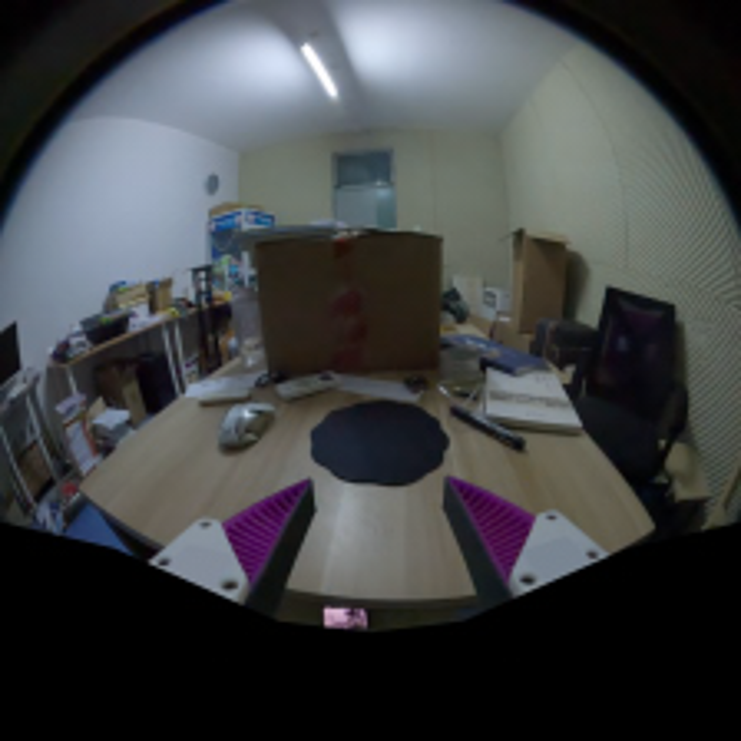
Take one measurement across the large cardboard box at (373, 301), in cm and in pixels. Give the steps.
Real size ≈ 40.4 cm
Edge pixels: (261, 307), (439, 298)
Apparent size = sqrt((439 - 261)^2 + (307 - 298)^2) = 178 px
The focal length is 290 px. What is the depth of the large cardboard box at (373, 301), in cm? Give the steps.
Distance = focal length * real size / apparent size = 290 * 40.4 / 178 = 65.8 cm
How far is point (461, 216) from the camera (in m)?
3.360
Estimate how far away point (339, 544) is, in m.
0.239
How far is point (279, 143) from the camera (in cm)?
320.8
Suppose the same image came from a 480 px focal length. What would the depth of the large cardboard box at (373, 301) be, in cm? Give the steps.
Distance = focal length * real size / apparent size = 480 * 40.4 / 178 = 108.9 cm
